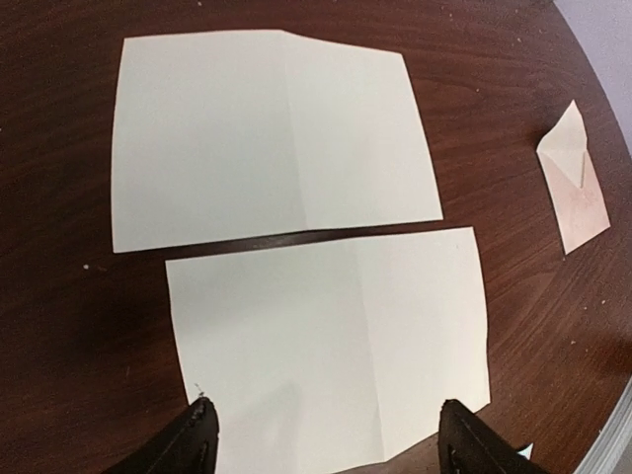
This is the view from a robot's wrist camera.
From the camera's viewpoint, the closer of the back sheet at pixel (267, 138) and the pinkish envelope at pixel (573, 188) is the back sheet.
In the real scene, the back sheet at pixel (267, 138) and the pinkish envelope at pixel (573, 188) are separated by 0.348m, point to point.
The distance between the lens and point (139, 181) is 0.157m.
